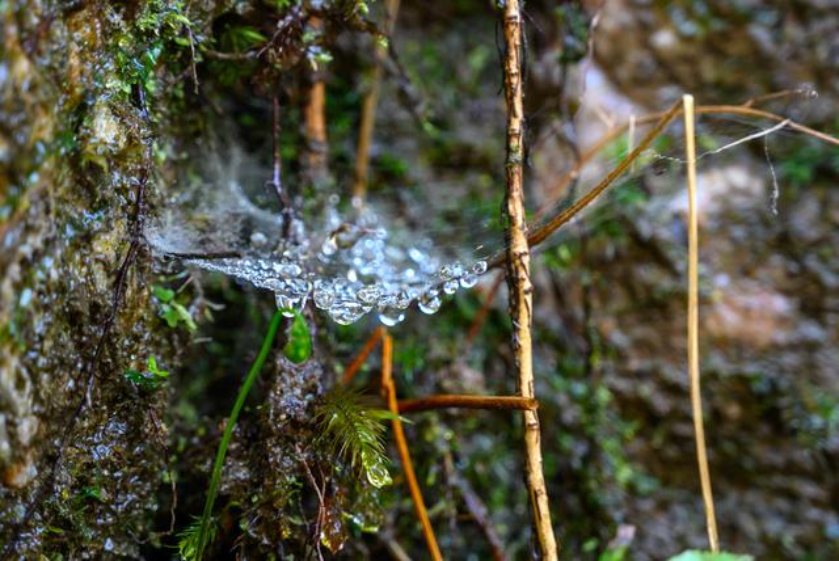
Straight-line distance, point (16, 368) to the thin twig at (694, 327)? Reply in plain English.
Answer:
Point (16, 368) and the thin twig at (694, 327) sit about 3.3in from each other.
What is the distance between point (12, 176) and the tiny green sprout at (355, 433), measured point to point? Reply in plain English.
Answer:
A string stretched from point (12, 176) to the tiny green sprout at (355, 433) would measure 1.9in.
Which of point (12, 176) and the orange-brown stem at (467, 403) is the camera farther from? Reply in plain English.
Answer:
Depth comparison of point (12, 176) and the orange-brown stem at (467, 403): the farther is the orange-brown stem at (467, 403).
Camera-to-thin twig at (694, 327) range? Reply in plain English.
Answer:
The camera's distance to the thin twig at (694, 327) comes out to 4.5in.
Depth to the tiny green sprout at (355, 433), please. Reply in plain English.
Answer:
The camera's distance to the tiny green sprout at (355, 433) comes out to 4.1in.
